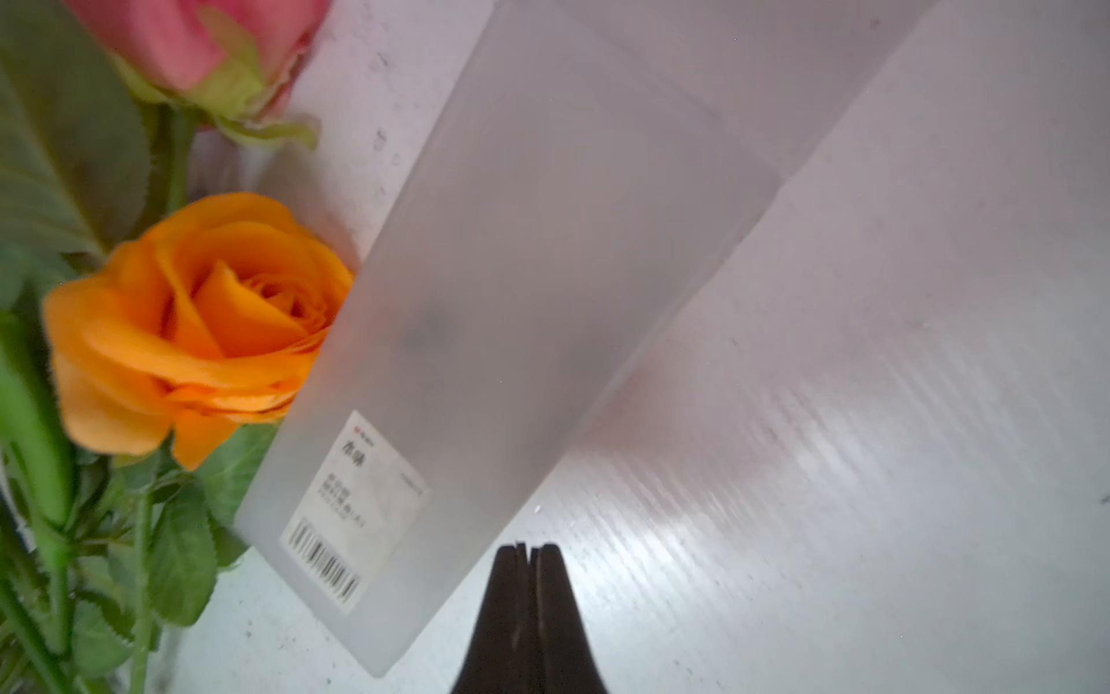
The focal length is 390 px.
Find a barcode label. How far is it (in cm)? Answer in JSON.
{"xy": [318, 557], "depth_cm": 12.2}
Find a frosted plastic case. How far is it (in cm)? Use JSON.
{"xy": [583, 196], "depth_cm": 8.8}
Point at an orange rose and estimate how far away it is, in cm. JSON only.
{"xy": [187, 338], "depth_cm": 9.4}
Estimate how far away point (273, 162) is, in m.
0.14
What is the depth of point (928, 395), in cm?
9.7
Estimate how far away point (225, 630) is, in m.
0.19
